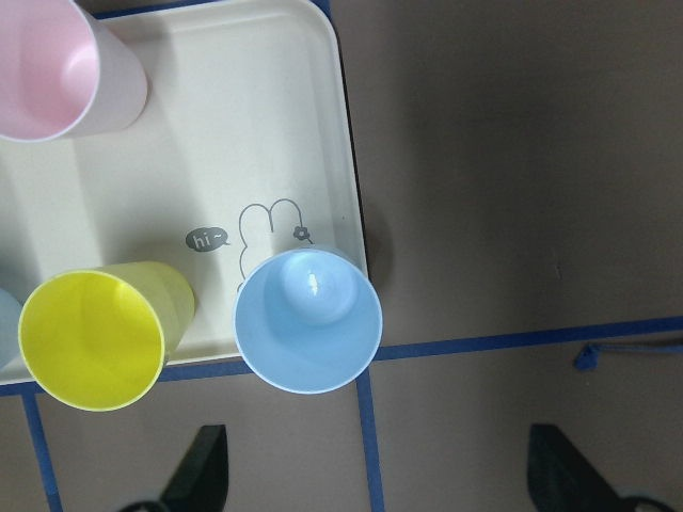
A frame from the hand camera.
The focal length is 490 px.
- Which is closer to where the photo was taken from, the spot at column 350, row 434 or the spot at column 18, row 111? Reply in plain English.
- The spot at column 18, row 111 is closest.
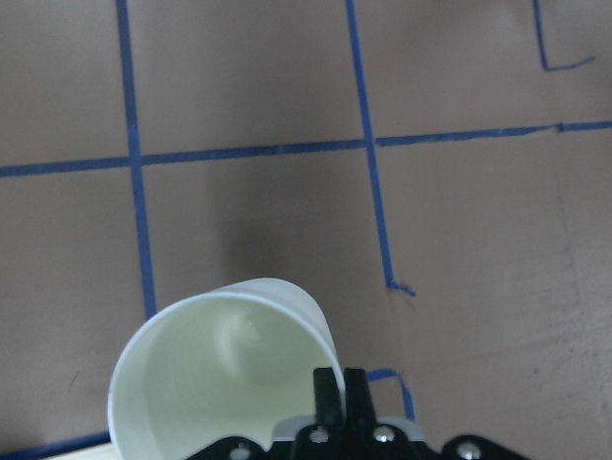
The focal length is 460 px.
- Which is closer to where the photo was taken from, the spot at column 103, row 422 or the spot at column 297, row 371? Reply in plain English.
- The spot at column 297, row 371 is closest.
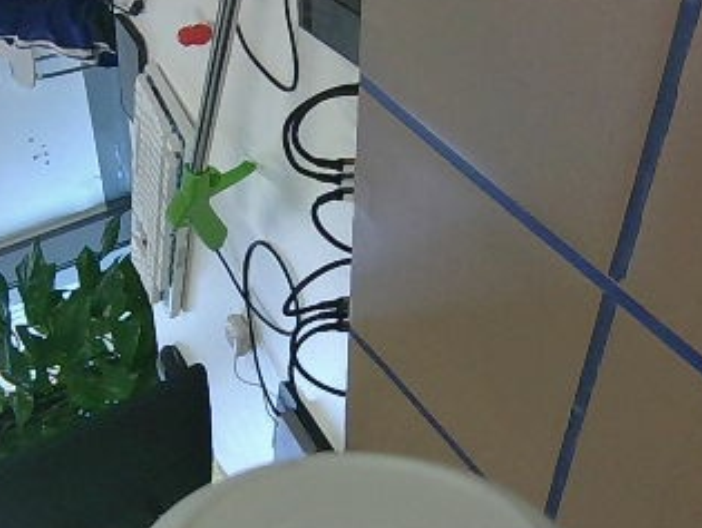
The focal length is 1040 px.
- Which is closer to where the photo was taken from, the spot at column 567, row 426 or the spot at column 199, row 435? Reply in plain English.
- The spot at column 567, row 426 is closest.
